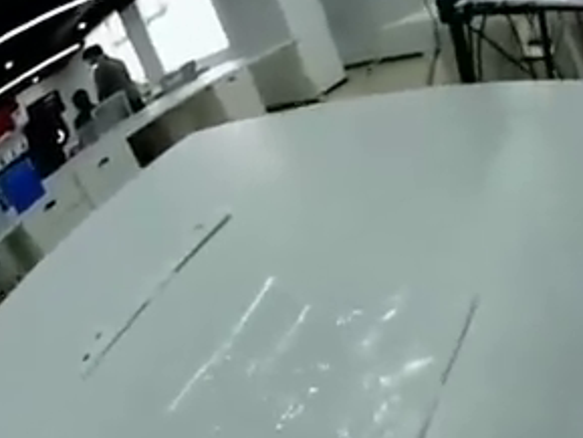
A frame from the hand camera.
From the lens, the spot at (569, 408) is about 18.4 centimeters away.
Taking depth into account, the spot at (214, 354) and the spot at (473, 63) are 90.1 centimeters apart.
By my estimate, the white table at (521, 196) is 37.2 centimeters from the camera.
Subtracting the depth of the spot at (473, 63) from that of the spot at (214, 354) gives -56.5 centimeters.
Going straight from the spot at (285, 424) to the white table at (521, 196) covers 30.1 centimeters.
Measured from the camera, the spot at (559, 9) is 59.2 centimeters away.
